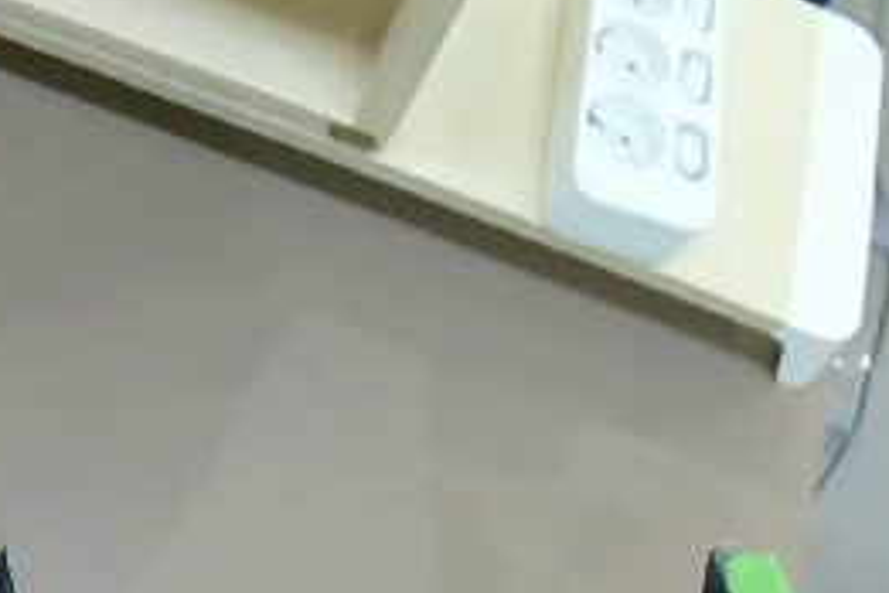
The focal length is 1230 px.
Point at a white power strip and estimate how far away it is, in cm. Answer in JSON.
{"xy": [631, 151], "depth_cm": 52.4}
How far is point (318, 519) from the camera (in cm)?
52.8
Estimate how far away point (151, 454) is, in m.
0.524
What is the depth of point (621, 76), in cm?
54.0
